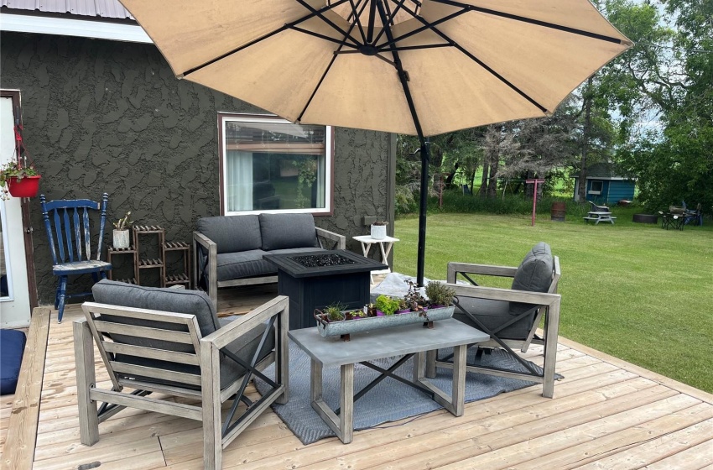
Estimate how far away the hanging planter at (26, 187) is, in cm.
444.5
